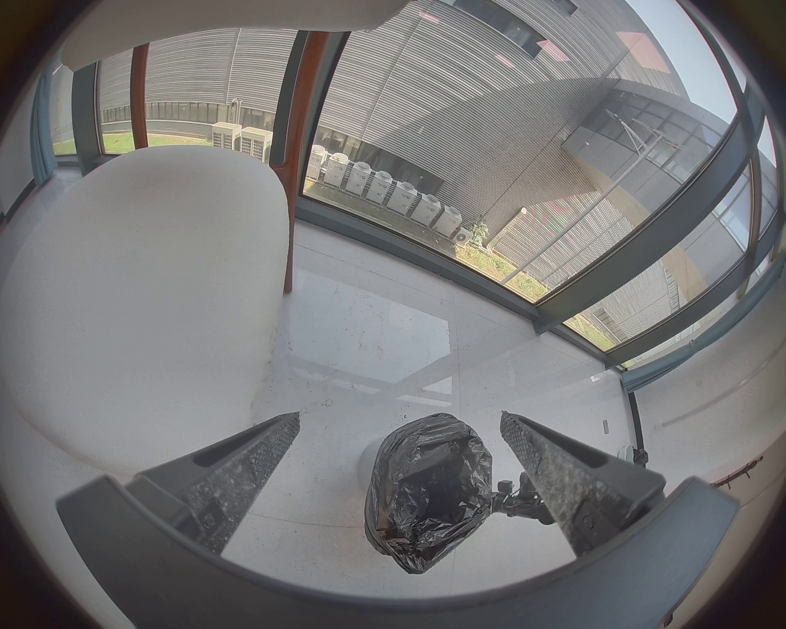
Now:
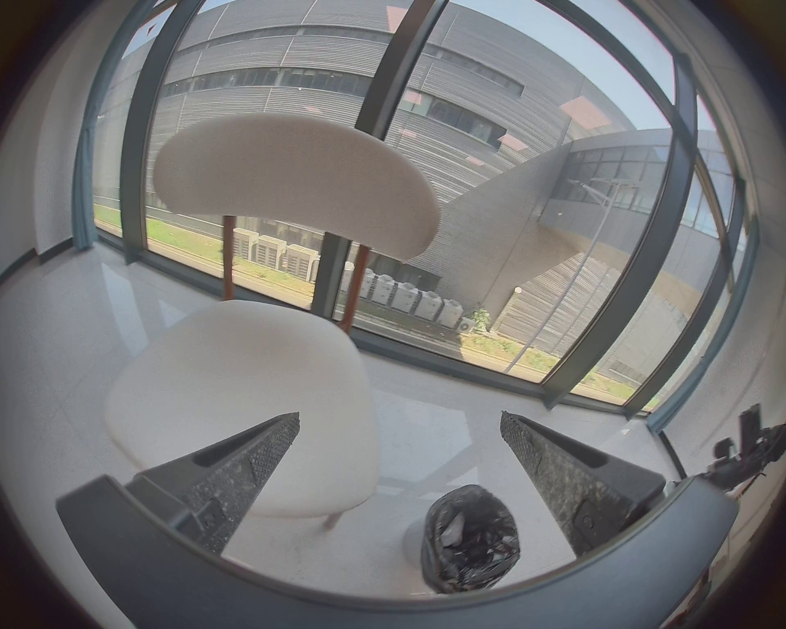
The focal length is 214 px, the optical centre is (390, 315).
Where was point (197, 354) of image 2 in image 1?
out of view
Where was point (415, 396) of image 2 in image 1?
[391, 298]
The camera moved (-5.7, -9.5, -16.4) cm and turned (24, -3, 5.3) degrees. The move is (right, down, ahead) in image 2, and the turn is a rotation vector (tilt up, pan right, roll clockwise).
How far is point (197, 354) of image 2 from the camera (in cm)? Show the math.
In image 1: out of view, so can't triangulate
Estimated depth ≈ 25.1 cm
